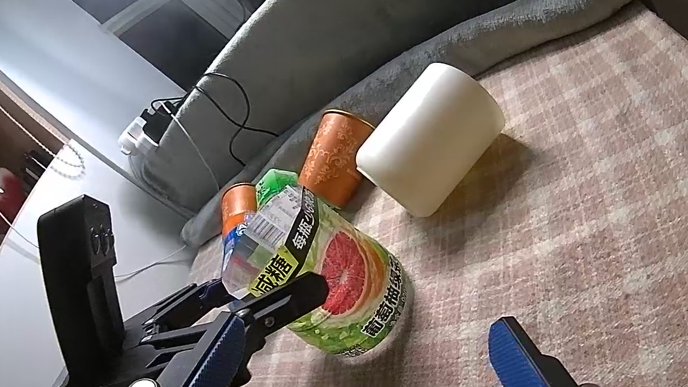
> After a horizontal flip of the picture, which one should I tell a viewer is the rightmost, the orange patterned cup at [328, 172] or the white cup at [439, 128]?
the orange patterned cup
> If the wrist rolled 180 degrees so the camera is upside down, would the orange patterned cup at [328, 172] show up to the right or left of the white cup at [439, 128]?
right
> If the two were slid sideways, each keeping its distance from the camera, until they overlapped in the picture, which of the white cup at [439, 128] or the orange patterned cup at [328, 172] would be on top?
the white cup
